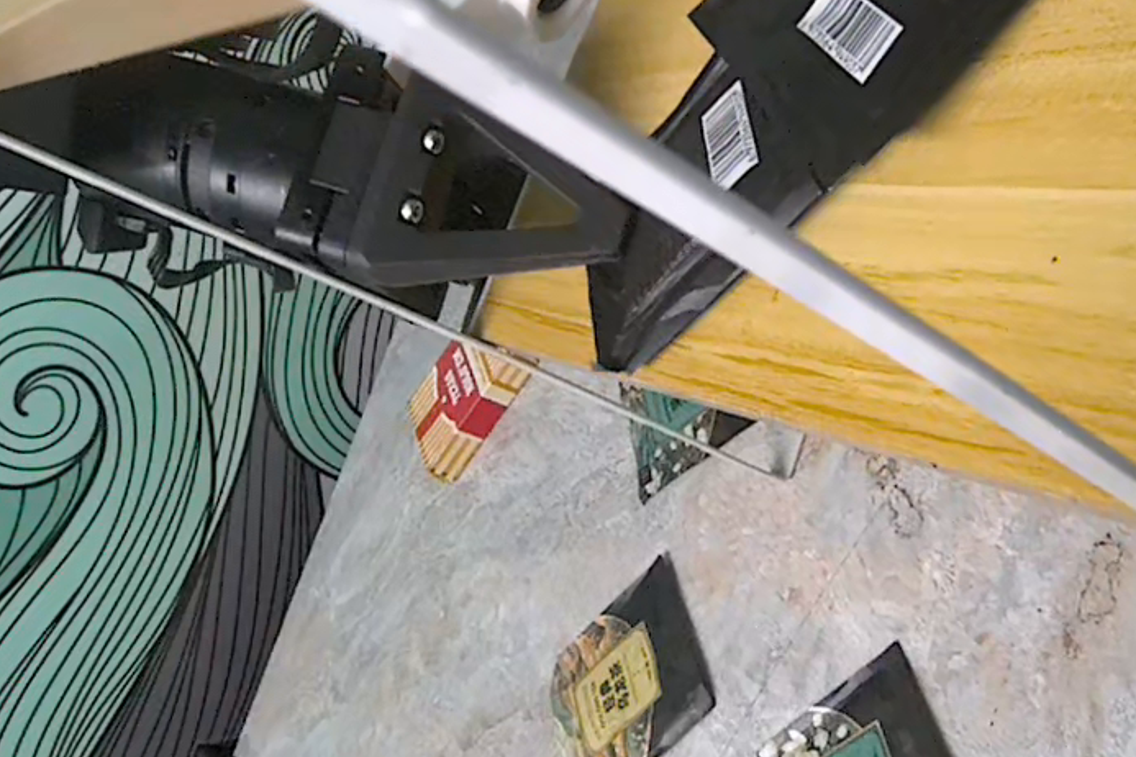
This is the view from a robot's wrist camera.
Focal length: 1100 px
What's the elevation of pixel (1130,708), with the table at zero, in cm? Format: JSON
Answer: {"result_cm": 0.0}
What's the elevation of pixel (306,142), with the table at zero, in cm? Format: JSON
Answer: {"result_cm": 23.0}
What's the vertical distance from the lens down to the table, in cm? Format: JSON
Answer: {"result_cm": 34.8}
